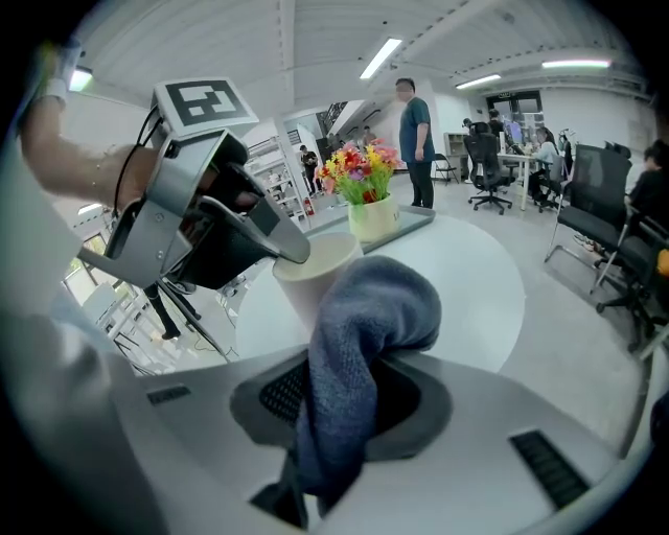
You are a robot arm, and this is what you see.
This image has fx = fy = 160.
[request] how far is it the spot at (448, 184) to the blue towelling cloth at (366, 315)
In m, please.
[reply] 4.194 m.
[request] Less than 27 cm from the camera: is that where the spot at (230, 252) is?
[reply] Yes.
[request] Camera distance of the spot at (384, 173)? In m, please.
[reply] 0.251 m.
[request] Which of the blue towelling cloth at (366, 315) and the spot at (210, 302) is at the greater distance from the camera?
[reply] The spot at (210, 302).
